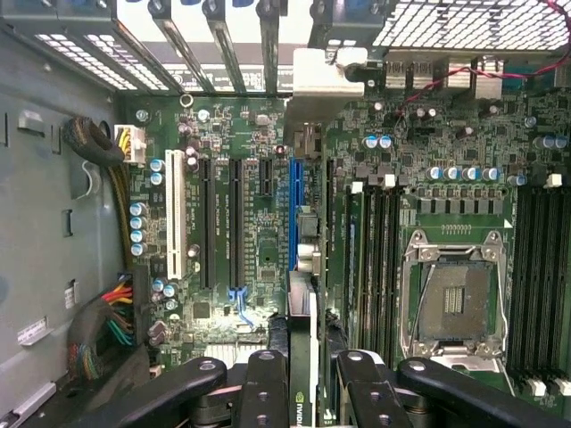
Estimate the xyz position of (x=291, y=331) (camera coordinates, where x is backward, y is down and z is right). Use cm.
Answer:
(-12.8, 4.1, 0.2)

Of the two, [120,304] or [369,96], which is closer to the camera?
[120,304]

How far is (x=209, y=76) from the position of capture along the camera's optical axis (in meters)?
0.201

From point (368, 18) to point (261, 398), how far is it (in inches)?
5.27

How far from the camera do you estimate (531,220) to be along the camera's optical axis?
0.820 ft

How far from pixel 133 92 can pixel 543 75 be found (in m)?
0.274

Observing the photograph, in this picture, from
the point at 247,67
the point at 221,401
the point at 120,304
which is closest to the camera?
the point at 221,401

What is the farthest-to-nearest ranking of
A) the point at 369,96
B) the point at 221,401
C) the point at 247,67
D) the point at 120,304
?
the point at 369,96, the point at 120,304, the point at 247,67, the point at 221,401

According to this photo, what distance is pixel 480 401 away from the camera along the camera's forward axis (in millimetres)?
82

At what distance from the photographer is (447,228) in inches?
9.83

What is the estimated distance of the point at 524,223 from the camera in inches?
9.76

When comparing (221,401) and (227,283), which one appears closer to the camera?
(221,401)

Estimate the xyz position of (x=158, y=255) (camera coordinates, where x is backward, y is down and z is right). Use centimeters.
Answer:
(-24.5, 2.6, -8.8)

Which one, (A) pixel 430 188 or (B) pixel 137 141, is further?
(A) pixel 430 188

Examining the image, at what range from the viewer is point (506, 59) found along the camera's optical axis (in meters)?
0.215

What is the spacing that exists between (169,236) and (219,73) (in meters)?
0.108

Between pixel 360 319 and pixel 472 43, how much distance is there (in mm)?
188

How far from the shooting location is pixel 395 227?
9.67 inches

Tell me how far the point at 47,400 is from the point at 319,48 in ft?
0.672

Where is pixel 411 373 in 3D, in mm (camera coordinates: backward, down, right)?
(-95, 42, 35)

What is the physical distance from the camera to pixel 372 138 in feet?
0.770

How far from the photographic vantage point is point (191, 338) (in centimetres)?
25.0

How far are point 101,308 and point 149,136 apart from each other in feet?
0.377
